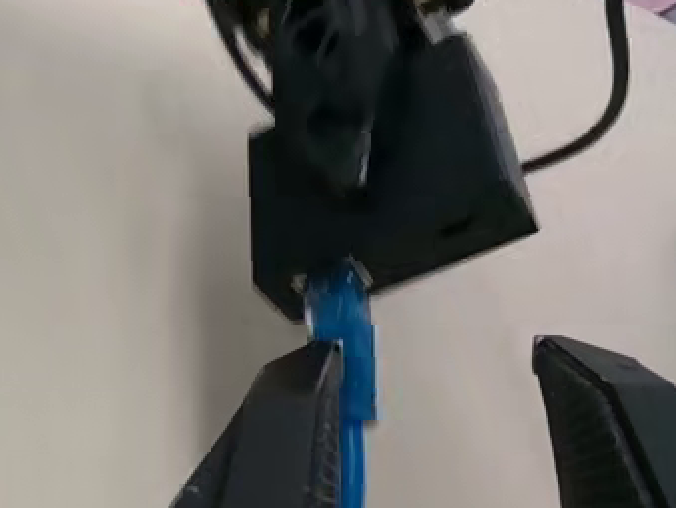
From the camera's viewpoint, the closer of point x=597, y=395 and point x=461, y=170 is point x=597, y=395.
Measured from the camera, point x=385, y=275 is 7.1 inches away.
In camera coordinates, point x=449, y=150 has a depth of 6.8 inches.
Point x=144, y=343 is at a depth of 9.7 inches.
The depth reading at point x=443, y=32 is 7.6 inches.
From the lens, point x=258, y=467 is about 2.7 inches away.
